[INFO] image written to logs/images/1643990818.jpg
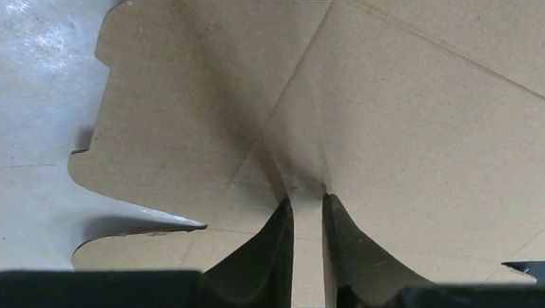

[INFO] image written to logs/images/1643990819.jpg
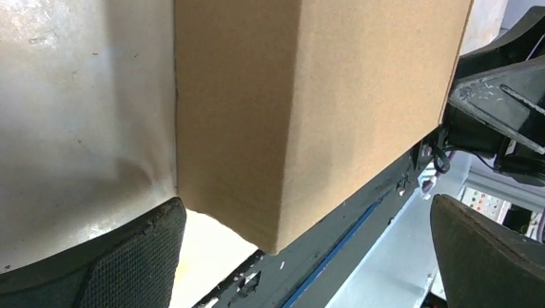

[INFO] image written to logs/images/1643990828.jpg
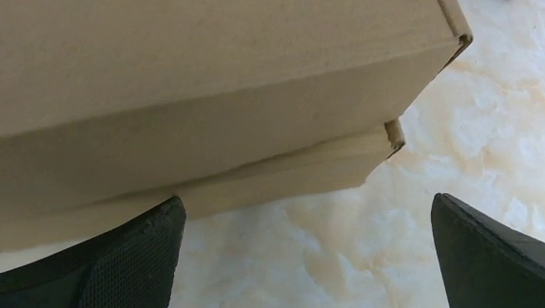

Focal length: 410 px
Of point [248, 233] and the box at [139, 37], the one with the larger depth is point [248, 233].
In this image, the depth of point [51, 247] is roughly 185 mm.
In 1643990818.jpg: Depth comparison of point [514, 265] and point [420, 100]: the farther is point [514, 265].
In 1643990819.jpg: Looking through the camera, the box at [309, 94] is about 125 mm away.
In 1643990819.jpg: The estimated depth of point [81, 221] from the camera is 137 mm.
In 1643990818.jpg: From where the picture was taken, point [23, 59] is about 97 mm away.
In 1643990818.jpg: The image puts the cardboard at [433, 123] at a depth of 135 mm.
